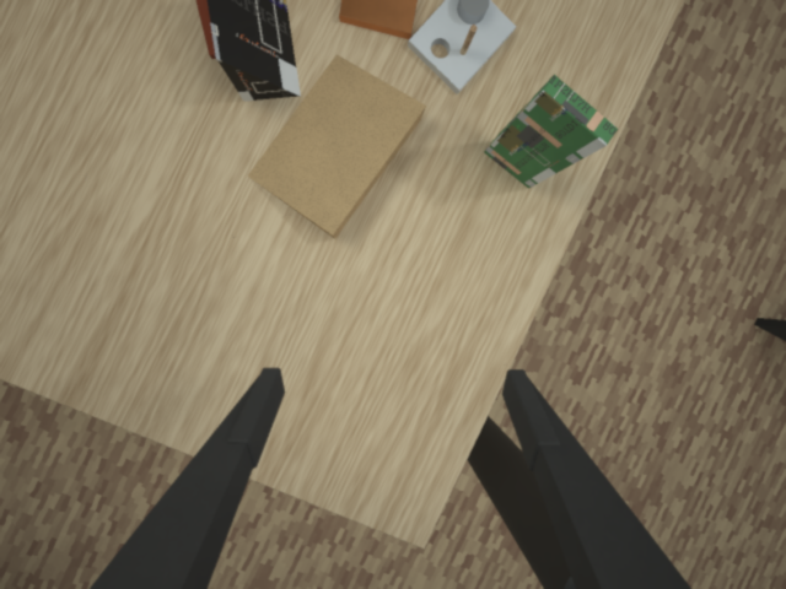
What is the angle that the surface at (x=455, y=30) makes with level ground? 0°.
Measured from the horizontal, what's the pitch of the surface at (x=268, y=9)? 50°.
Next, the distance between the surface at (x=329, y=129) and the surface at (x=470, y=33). 14.5 centimetres.
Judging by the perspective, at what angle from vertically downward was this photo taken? 6°.
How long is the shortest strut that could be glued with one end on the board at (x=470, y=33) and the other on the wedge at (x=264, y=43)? 10.5 centimetres.
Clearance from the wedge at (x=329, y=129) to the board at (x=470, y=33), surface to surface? 4.2 centimetres.
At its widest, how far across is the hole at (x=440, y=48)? 1.8 centimetres.
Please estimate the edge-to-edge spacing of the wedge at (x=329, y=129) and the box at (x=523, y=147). 6.8 centimetres.
